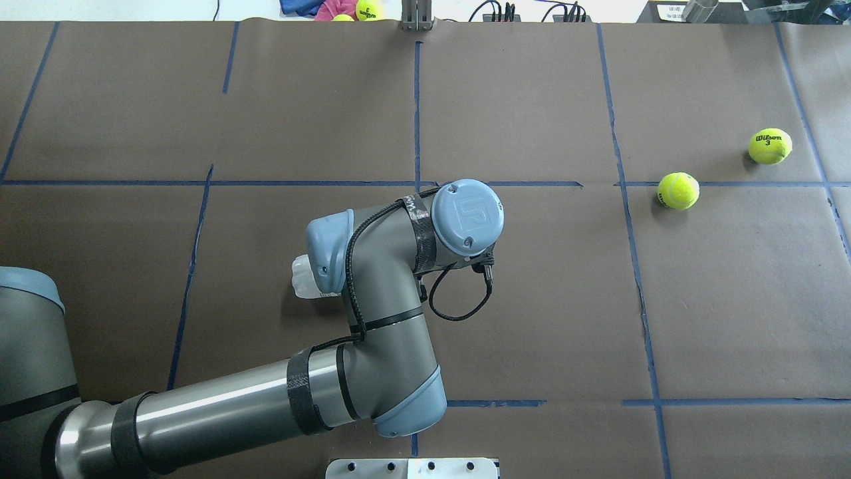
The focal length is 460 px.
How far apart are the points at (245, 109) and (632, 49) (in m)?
0.837
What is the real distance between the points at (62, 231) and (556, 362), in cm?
91.9
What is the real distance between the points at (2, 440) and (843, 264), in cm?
122.8
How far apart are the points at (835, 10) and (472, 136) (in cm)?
100.5
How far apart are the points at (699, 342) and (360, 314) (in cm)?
64.4
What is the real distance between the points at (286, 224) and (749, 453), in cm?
86.2
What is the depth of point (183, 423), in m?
0.429
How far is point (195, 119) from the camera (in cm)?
94.1
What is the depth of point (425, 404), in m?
0.432
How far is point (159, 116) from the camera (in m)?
0.942
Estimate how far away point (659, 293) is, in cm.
82.3
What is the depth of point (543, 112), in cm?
96.0
